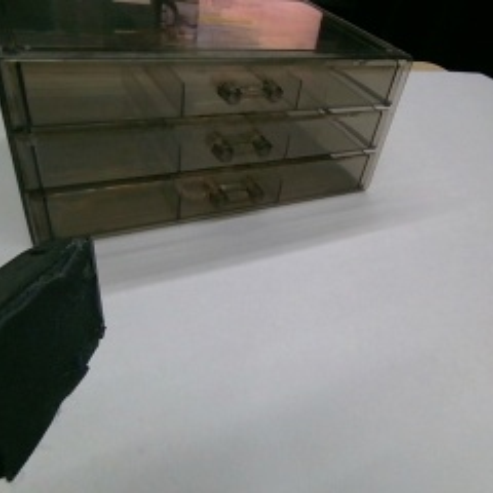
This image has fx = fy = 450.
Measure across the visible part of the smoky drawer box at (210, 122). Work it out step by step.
Real size: about 23.2 cm
Opposite edges: (5, 122), (391, 122)
Size in pixels = 391 - 5 = 386 px
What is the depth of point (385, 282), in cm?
26.7
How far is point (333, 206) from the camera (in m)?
0.317
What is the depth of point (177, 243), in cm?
25.5
